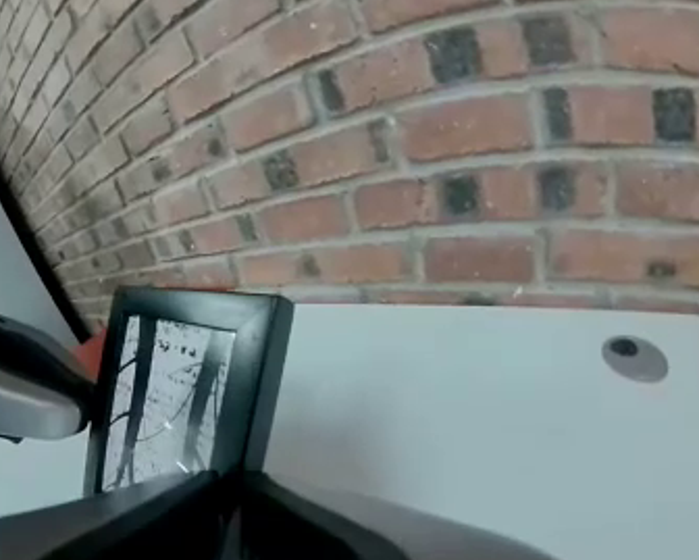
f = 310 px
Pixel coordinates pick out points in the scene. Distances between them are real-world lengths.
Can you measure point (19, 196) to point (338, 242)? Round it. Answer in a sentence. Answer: The vector from point (19, 196) to point (338, 242) has a length of 36 in.
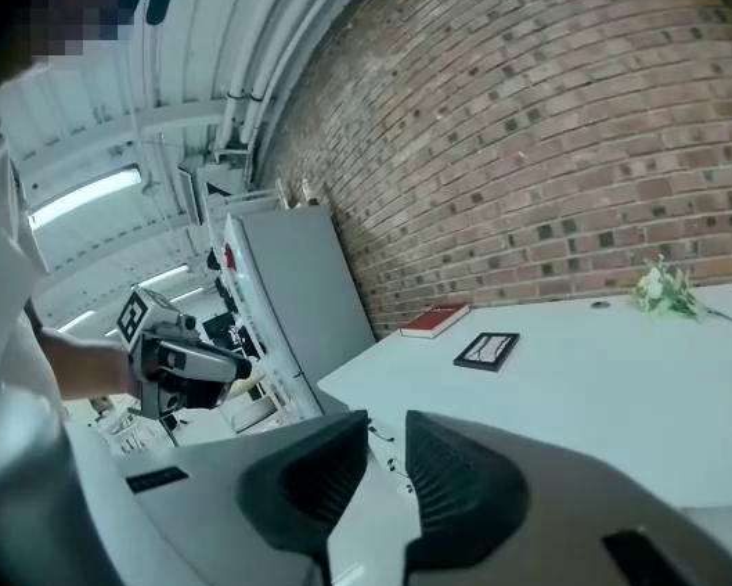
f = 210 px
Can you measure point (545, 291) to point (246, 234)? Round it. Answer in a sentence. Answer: The vector from point (545, 291) to point (246, 234) has a length of 50 in.
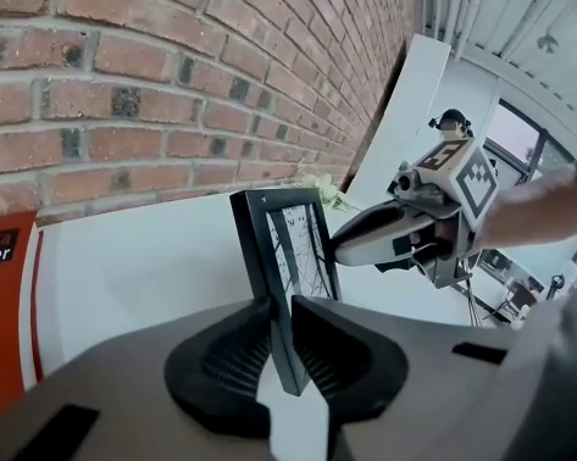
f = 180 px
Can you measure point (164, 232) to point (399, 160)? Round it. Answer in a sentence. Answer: The vector from point (164, 232) to point (399, 160) has a length of 51 in.
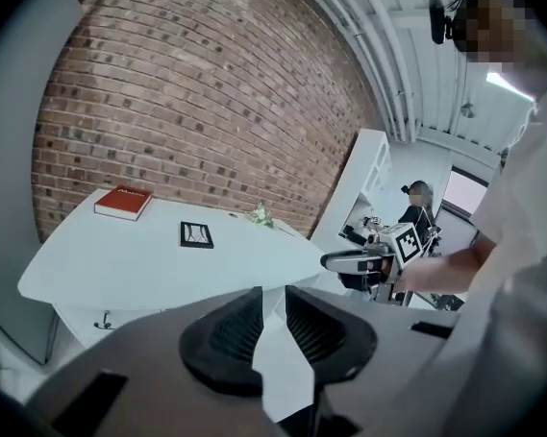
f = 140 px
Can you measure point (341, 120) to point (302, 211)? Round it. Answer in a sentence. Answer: The vector from point (341, 120) to point (302, 211) has a length of 38 in.
